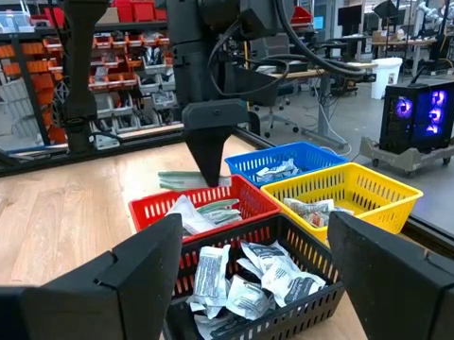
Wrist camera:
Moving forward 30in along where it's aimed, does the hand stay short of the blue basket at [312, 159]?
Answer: No
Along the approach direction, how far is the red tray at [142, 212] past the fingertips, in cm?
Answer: 24.1cm
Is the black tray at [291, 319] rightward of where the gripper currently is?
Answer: Yes
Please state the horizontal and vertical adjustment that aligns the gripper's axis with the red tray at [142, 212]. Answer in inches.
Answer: Left 4.4in, down 4.9in
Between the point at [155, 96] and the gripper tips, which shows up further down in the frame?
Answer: The gripper tips
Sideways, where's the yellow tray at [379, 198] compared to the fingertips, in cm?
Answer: Right 18.6cm
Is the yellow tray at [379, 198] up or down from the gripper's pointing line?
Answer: Down
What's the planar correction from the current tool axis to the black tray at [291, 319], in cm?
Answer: Right 4.2cm, down 13.6cm
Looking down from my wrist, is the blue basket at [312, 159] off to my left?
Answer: No
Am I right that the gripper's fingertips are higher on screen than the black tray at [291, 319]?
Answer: Yes
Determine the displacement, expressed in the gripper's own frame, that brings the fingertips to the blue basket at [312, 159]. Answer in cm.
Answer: Right 13.4cm, down 10.0cm, forward 38.4cm
